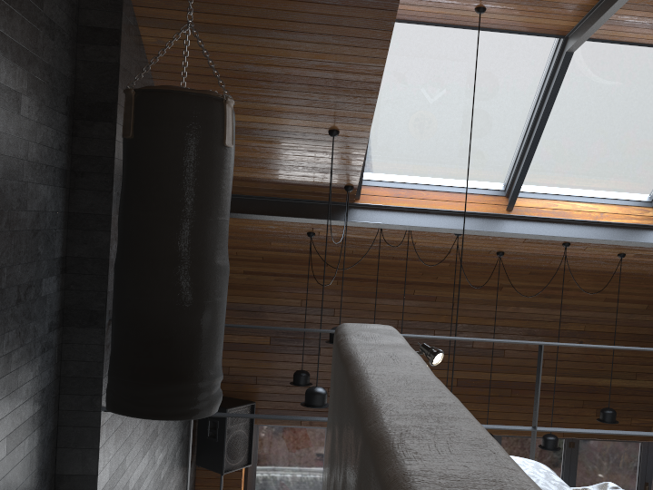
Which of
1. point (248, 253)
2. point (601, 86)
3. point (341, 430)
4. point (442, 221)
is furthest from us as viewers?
point (248, 253)

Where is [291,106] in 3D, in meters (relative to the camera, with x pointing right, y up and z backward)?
(-0.22, 0.89, -5.22)

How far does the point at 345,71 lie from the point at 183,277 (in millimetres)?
2160

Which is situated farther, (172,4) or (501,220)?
(501,220)

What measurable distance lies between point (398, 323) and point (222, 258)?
19.2 ft

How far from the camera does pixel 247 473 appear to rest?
9.35 meters

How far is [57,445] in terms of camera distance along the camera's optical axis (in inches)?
164

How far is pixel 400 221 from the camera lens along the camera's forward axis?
6.65 metres

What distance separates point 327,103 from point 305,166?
3.11 ft

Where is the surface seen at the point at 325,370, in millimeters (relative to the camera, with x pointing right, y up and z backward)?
(-8, -1389, -8876)

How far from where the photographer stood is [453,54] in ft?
18.9

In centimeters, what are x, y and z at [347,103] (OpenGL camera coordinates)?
(14, 90, -514)

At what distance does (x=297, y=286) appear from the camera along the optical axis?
8.66m

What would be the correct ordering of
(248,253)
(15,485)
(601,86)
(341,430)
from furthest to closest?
(248,253), (601,86), (15,485), (341,430)

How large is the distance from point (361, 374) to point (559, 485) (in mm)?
702

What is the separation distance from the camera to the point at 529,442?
9465 millimetres

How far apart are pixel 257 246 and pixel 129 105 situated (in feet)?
15.3

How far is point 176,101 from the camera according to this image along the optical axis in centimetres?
305

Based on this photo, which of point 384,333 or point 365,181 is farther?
point 365,181

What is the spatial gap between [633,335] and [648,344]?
206 mm

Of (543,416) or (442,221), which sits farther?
(543,416)

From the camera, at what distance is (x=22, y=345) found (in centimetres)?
349

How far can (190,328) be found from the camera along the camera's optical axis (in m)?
3.11
